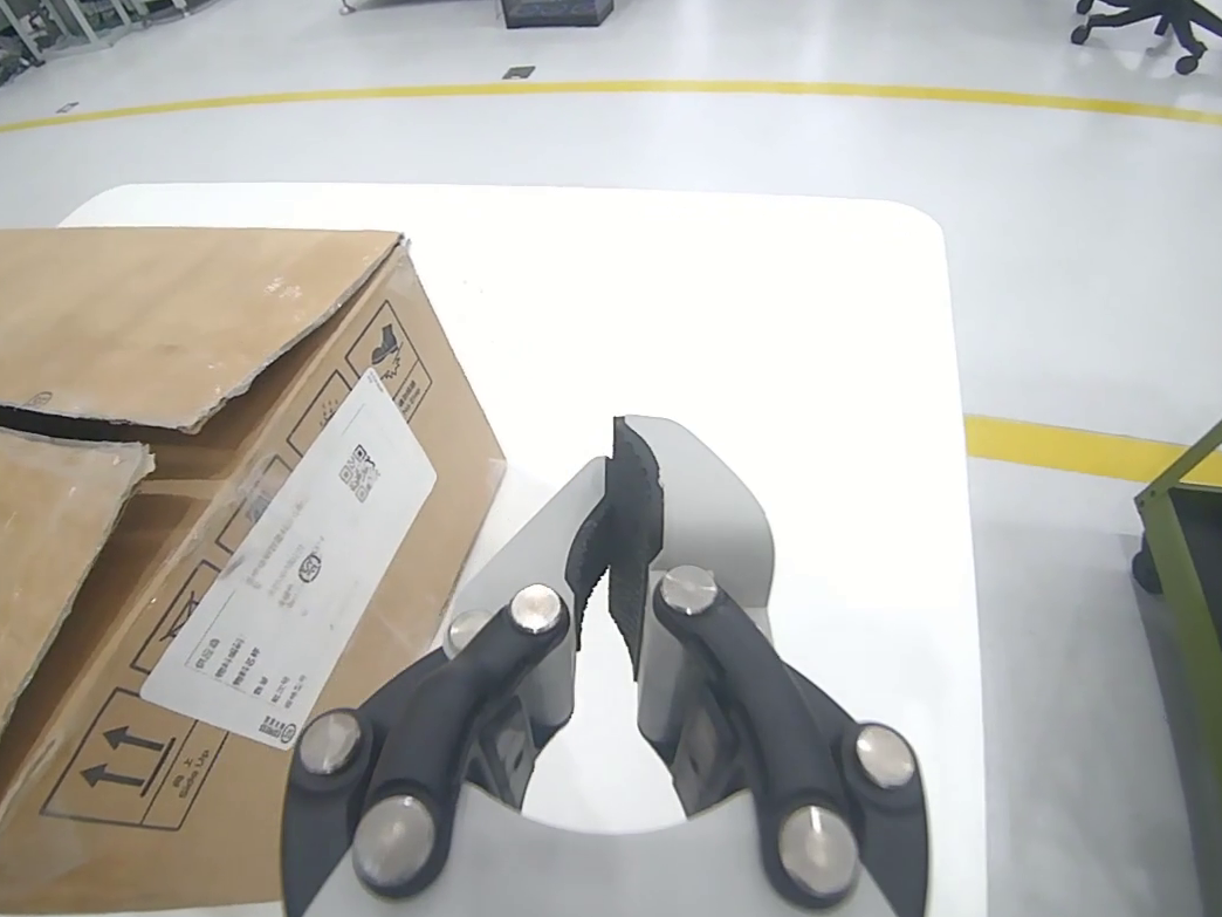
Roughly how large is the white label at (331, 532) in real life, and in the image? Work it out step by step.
Physical size ≈ 13.3 cm
Endpoints: (210, 724), (404, 420)
Apparent size = √((404 − 210)² + (724 − 420)²) = 361 px
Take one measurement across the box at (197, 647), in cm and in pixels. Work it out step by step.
Physical size ≈ 26.7 cm
Endpoints: (197, 230), (197, 904)
Apparent size = 904 − 230 = 674 px
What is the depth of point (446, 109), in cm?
207.7
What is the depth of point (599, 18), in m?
2.391
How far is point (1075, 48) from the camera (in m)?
1.929
